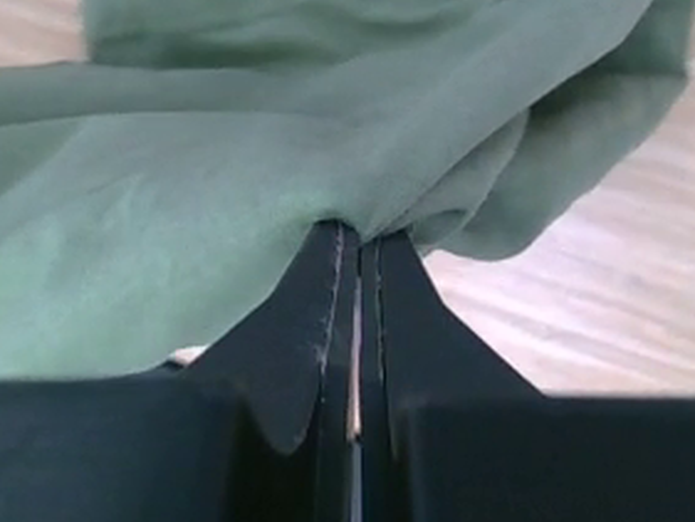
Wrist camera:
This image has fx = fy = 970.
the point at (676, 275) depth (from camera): 33.9 centimeters
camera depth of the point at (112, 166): 20.7 centimeters
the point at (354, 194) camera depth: 14.4 centimeters
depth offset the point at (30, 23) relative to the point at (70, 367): 20.0 centimeters
